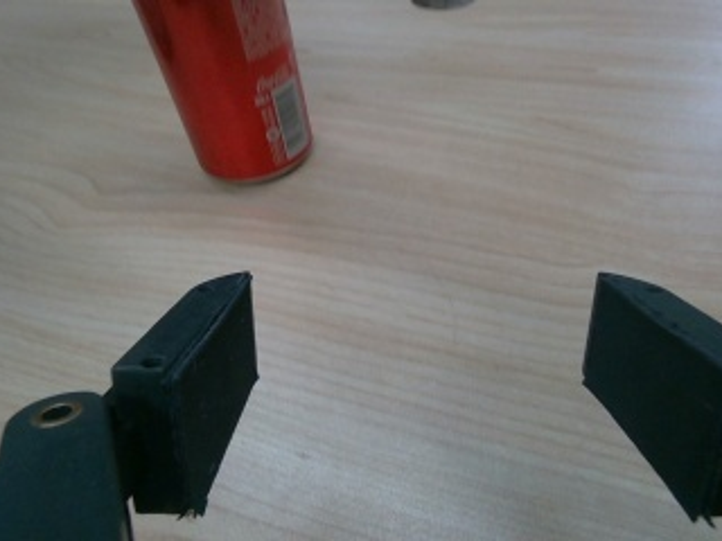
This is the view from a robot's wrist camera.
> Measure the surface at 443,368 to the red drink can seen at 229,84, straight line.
0.136 metres
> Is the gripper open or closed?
Open
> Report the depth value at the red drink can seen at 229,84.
0.194 metres
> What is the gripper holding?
Nothing
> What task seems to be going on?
The robot seems to be approaching a red drink can on a table, perhaps to pick it up.
